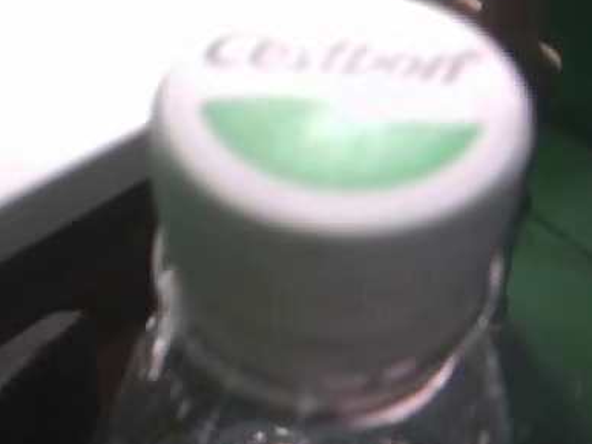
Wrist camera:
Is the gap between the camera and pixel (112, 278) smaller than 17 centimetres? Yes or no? No.
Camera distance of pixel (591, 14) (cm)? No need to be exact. 33 centimetres or so.
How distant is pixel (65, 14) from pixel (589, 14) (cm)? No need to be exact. I'd say 23 centimetres.
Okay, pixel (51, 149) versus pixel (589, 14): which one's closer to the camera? pixel (51, 149)
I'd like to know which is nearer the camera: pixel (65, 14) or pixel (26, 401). Looks like pixel (26, 401).
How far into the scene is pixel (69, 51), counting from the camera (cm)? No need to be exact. Maybe 22 centimetres.
